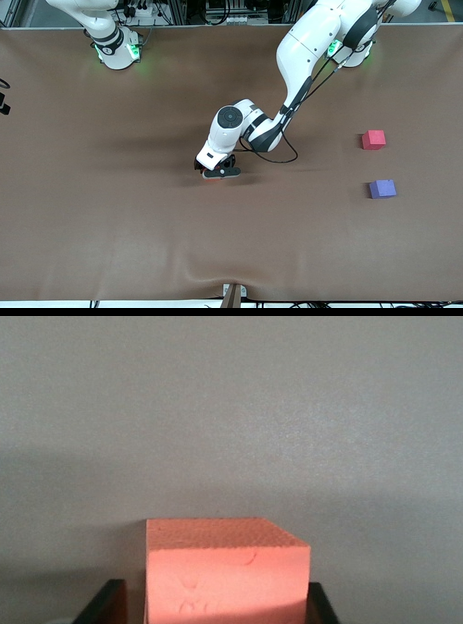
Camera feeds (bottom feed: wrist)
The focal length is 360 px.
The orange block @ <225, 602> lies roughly 4.7 cm from the fingertips.
